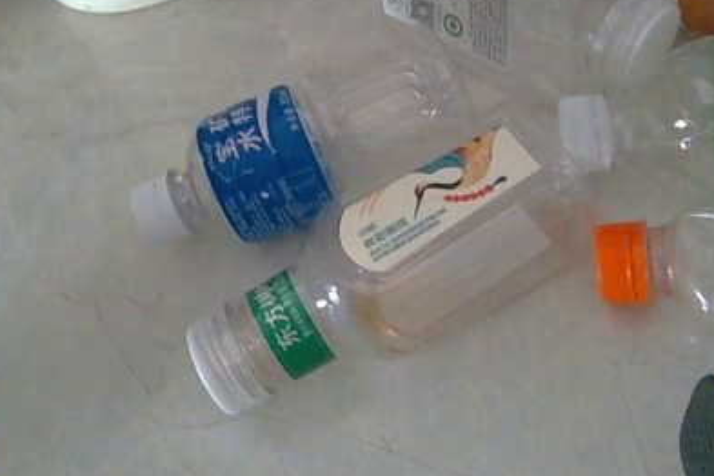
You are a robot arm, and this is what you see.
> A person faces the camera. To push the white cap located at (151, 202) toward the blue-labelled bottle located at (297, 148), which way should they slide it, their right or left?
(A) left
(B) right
A
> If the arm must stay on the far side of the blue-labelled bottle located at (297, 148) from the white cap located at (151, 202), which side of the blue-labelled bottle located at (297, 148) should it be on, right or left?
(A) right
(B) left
A
